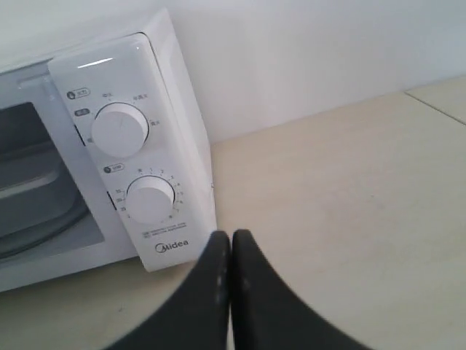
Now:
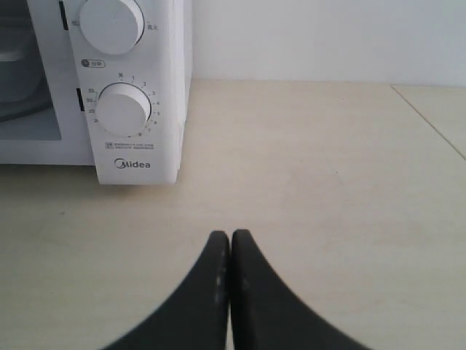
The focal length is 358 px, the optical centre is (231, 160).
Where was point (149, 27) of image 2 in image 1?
[153, 123]
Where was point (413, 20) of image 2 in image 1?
[402, 27]
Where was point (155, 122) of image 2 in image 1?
[181, 202]
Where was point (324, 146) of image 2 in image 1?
[352, 173]
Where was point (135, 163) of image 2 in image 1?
[174, 244]
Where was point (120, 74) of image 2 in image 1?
[139, 170]
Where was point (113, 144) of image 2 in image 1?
[149, 232]
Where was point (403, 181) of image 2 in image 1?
[443, 186]
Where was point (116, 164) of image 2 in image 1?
[157, 250]
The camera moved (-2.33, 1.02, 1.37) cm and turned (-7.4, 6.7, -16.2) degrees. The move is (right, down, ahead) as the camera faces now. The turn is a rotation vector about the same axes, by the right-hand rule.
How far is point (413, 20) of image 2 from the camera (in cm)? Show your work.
Match in image 1: (402, 27)
Lens distortion: small
Without the rotation = (402, 27) rotated by (7.4, -6.7, 16.2) degrees = (396, 29)
Shift in x = 396 − 413 = -17 px
Pixels from centre = 396 − 231 = 165 px
Depth = (focal length × move right − pixels from centre × move ahead) / shift = (358 × (-2.33) − 165 × 1.37) / (-17) = (-834.14 − 226.05) / (-17) = -1060.19 / (-17) = 62.4 cm
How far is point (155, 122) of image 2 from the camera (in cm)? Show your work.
Match in image 1: (181, 202)
Lens distortion: small
Without the rotation = (181, 202) rotated by (7.4, -6.7, 16.2) degrees = (135, 135)
Shift in x = 135 − 155 = -20 px
Pixels from centre = 135 − 231 = -96 px
Depth = (focal length × move right − pixels from centre × move ahead) / shift = (358 × (-2.33) − (-96) × 1.37) / (-20) = (-834.14 − (-131.52)) / (-20) = -702.62 / (-20) = 35.1 cm
